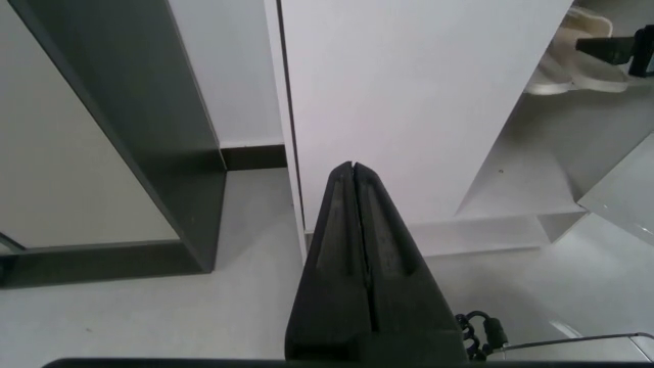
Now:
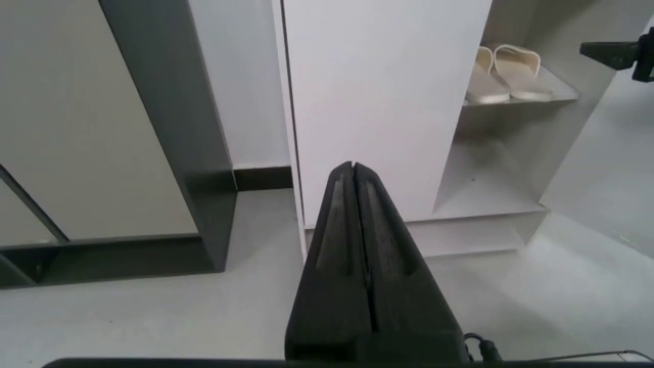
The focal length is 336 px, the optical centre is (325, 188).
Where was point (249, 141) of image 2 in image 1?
[238, 116]
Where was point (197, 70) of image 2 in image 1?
[166, 33]
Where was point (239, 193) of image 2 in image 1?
[229, 173]
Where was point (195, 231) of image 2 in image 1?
[176, 237]
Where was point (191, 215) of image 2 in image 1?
[166, 219]
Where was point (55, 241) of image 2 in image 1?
[9, 251]
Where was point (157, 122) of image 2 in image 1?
[108, 122]
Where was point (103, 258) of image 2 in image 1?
[75, 255]
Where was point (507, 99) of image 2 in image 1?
[567, 89]
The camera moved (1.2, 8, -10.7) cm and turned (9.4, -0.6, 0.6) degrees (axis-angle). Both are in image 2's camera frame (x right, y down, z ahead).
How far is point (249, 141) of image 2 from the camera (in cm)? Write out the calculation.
Same point in image 1: (238, 116)
Lens distortion: small
With the camera's turn undone = (238, 116) rotated by (-9.4, 0.6, -0.6) degrees = (243, 173)
Disparity in y = 173 - 141 = 32 px
Pixels from centre = 173 - 188 = -15 px
Depth = (focal length × move down - pixels from centre × move ahead) / disparity = (336 × 8 - (-15) × (-10.7)) / 32 = (2688 - 160.5) / 32 = 2527.5 / 32 = 79.0 cm
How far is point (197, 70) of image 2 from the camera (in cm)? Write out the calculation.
Same point in image 1: (166, 33)
Lens distortion: small
With the camera's turn undone = (166, 33) rotated by (-9.4, 0.6, -0.6) degrees = (178, 98)
Disparity in y = 98 - 70 = 28 px
Pixels from centre = 98 - 188 = -90 px
Depth = (focal length × move down - pixels from centre × move ahead) / disparity = (336 × 8 - (-90) × (-10.7)) / 28 = (2688 - 963) / 28 = 1725 / 28 = 61.6 cm
